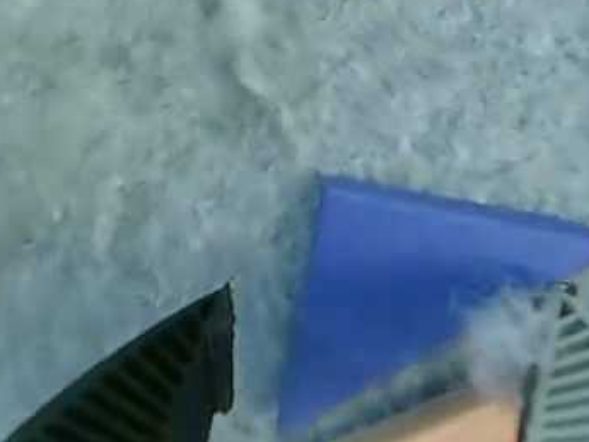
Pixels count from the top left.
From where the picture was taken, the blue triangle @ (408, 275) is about 5.1 inches away.
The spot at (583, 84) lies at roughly 5.1 inches from the camera.
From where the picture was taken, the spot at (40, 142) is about 5.4 inches away.
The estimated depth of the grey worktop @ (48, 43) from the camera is 5.3 inches.
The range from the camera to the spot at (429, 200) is 5.1 inches.
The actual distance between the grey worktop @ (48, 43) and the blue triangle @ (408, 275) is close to 2.9 inches.
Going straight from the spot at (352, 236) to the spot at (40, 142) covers 2.3 inches.
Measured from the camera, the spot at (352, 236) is 5.1 inches away.
